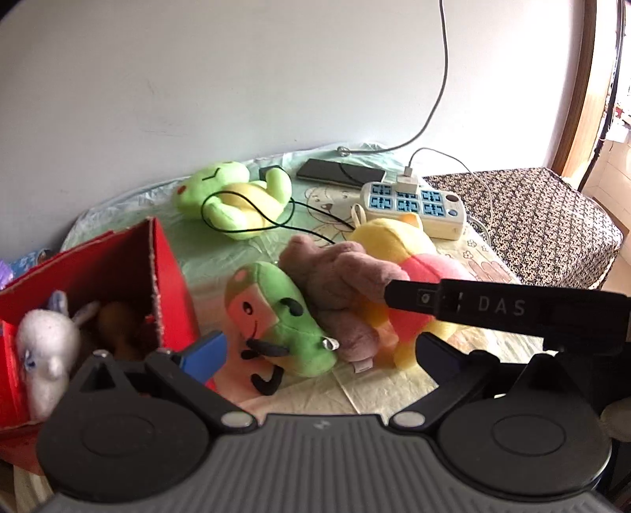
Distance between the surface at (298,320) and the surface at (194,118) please 492 millimeters
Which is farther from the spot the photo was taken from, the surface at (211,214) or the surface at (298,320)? The surface at (211,214)
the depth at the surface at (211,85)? 474 millimeters
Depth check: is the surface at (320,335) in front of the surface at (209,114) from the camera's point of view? Yep
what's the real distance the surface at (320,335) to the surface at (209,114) 506 millimeters
